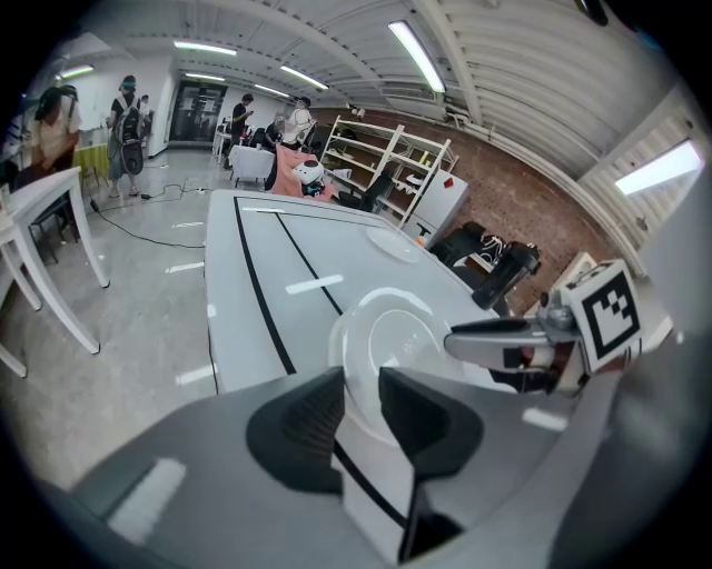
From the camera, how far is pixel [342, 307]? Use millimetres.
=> ~194 millimetres.
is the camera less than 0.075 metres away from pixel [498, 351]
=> No.
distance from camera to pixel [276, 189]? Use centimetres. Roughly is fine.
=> ~170 centimetres.
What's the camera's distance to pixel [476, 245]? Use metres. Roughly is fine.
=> ~1.73 metres.
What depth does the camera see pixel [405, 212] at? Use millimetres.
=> ~2743 millimetres.
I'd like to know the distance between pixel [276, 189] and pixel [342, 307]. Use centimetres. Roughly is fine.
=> ~214 centimetres.
